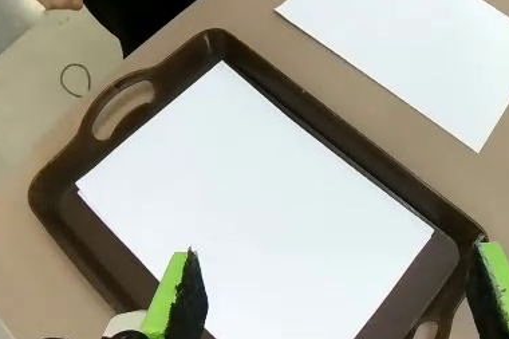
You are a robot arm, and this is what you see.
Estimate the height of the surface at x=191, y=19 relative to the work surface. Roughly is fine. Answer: 0 inches
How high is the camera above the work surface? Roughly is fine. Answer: 18 inches
